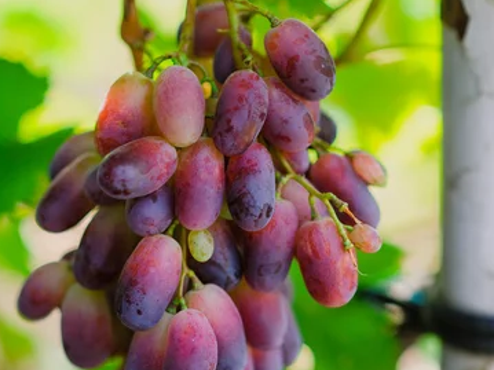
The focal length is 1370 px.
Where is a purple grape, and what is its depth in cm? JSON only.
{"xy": [149, 282], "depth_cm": 41.1}
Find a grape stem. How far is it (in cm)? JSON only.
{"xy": [324, 198], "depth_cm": 41.8}
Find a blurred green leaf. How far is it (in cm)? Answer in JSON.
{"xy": [351, 330], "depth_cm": 61.6}
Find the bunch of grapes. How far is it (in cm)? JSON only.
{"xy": [205, 222], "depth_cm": 40.8}
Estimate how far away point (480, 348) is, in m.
0.483
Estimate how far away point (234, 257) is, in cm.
43.4
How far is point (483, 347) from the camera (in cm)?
48.2
